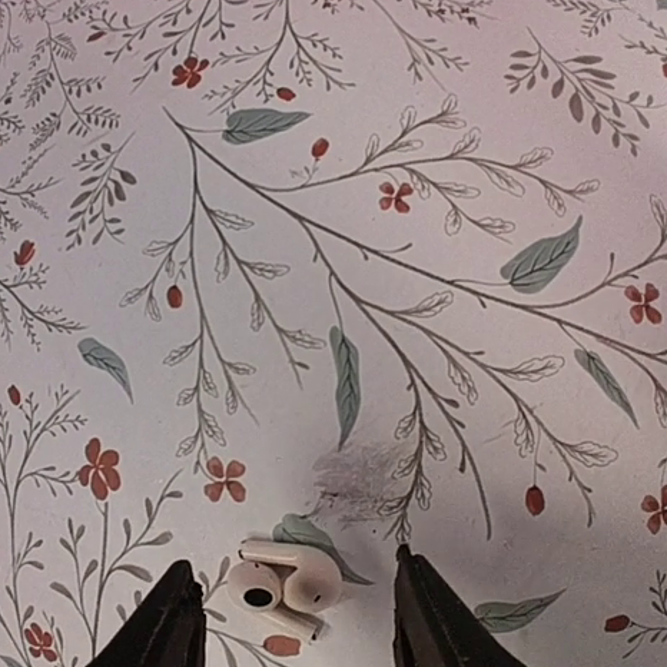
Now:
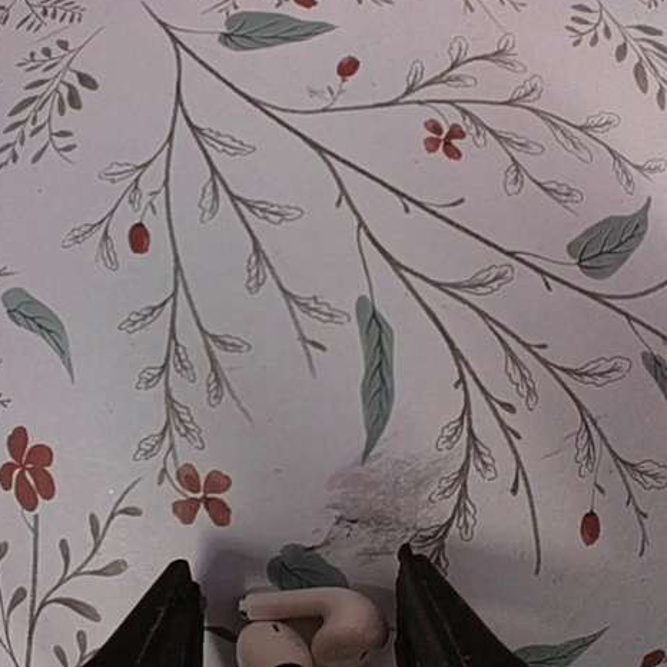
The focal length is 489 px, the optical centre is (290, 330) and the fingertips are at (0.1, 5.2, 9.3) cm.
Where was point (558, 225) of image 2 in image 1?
[492, 253]
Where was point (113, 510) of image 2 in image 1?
[162, 494]
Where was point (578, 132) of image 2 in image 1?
[512, 171]
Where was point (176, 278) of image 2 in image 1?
[202, 324]
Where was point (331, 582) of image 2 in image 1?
[318, 542]
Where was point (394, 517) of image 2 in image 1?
[365, 491]
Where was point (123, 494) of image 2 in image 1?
[169, 482]
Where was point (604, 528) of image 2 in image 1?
[549, 501]
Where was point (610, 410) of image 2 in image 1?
[545, 400]
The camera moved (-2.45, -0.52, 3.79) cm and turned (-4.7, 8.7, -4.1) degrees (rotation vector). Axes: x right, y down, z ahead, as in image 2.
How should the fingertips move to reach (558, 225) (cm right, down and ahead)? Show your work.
In image 1: (492, 253)
Lens distortion: too large to triangulate
Depth ≈ 10.7 cm
Right of the camera ≈ 6.7 cm
Down from the camera ≈ -2.6 cm
From the fingertips = (right, down, depth) − fingertips = (6.7, -2.6, 10.7) − (0.1, 5.2, 9.3) = (6.6, -7.8, 1.4) cm
Would closing now pinch that exact spot? no
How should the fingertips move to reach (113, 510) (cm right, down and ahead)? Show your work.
In image 1: (162, 494)
Lens distortion: large, but it mostly cancels out here
Without the rotation = (162, 494) rotated by (4.7, -8.7, 4.1) degrees = (72, 446)
Parallax in y = 446 − 510 = -64 px
Pixels from centre = 446 − 330 = 116 px
Depth = (focal length × move down − pixels from centre × move ahead) / parallax = (489 × (-0.52) − 116 × 3.79) / (-64) = (-254.28 − 439.64) / (-64) = -693.92 / (-64) = 10.8 cm
Right of the camera ≈ -4.3 cm
Down from the camera ≈ 4.4 cm
From the fingertips = (right, down, depth) − fingertips = (-4.3, 4.4, 10.8) − (0.1, 5.2, 9.3) = (-4.4, -0.8, 1.5) cm
Would closing now pinch that exact spot? no
